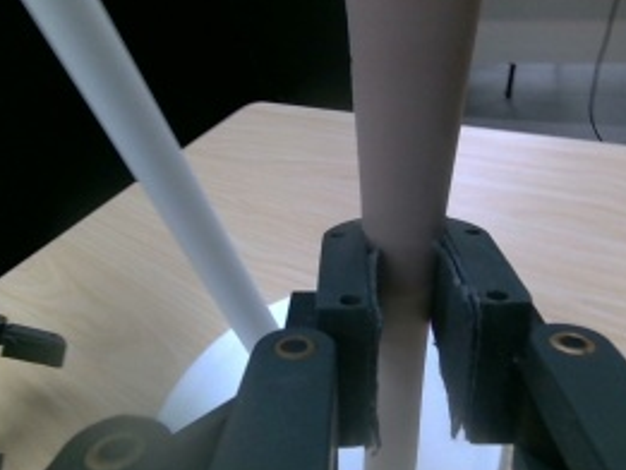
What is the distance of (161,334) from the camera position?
0.412 metres

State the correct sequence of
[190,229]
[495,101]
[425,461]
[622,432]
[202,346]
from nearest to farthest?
1. [622,432]
2. [190,229]
3. [425,461]
4. [202,346]
5. [495,101]

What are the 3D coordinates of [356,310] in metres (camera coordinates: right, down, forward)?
(0.006, 0.011, 0.075)

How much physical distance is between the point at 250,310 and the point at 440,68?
183mm

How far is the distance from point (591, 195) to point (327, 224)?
0.704ft

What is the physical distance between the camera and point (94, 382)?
0.395 m

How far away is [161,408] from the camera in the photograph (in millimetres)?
337

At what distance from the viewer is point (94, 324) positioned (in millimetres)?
451

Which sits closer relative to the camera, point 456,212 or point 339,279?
point 339,279

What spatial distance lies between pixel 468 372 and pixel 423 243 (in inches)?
0.94

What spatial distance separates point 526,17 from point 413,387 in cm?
156.2

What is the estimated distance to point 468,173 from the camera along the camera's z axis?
1.477ft

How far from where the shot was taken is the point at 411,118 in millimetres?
73

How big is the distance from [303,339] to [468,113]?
1986mm

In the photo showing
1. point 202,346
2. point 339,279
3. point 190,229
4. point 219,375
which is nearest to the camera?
point 339,279

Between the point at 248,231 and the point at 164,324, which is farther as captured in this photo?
the point at 248,231

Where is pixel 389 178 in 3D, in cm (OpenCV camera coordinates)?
(1.2, -0.9, 8.1)

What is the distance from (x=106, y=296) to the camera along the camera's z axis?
0.477m

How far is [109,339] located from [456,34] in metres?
0.422

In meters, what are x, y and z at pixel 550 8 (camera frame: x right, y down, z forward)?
(0.644, -0.615, 1.357)

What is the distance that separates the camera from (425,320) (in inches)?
4.19

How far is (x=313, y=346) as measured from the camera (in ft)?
0.231
